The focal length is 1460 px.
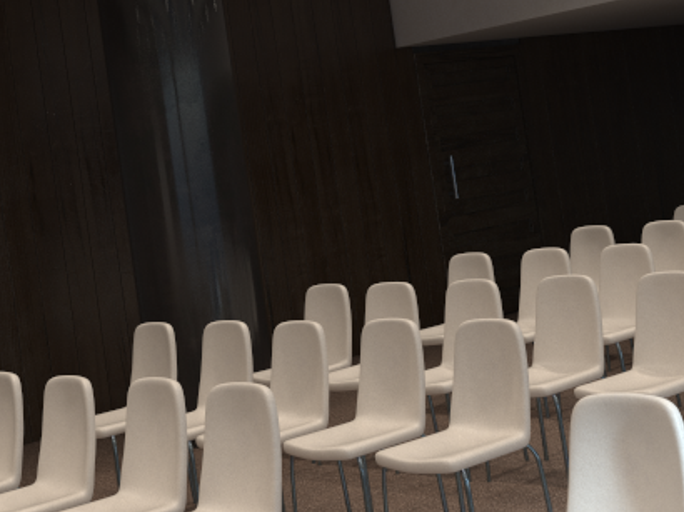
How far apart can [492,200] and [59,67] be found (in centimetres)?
451

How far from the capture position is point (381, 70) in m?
12.3

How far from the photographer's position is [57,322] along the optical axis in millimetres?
10210

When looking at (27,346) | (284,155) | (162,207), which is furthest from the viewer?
(284,155)

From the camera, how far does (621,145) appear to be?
14309mm

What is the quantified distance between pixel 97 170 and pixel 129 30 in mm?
1815

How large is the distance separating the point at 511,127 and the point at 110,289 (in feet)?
14.8

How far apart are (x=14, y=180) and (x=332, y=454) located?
188 inches

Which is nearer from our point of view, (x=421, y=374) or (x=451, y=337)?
(x=421, y=374)

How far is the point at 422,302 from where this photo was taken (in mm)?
12476

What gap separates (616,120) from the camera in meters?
14.3

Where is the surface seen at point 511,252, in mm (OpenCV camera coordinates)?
(1522, -42, 13241)

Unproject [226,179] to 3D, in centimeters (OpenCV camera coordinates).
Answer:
(-71, -48, 901)

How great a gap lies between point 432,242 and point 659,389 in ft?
21.0

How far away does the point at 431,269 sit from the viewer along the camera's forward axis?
41.2ft

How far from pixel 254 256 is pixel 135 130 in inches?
42.5

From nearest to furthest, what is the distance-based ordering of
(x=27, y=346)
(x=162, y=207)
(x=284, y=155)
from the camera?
(x=162, y=207) < (x=27, y=346) < (x=284, y=155)

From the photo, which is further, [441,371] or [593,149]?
[593,149]

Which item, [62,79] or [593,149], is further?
[593,149]

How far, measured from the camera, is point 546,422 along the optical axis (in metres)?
8.26

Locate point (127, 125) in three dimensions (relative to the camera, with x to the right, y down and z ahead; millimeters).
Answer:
(-1321, -804, 8977)

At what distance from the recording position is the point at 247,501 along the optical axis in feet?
16.8

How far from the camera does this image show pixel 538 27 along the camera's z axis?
40.6 feet
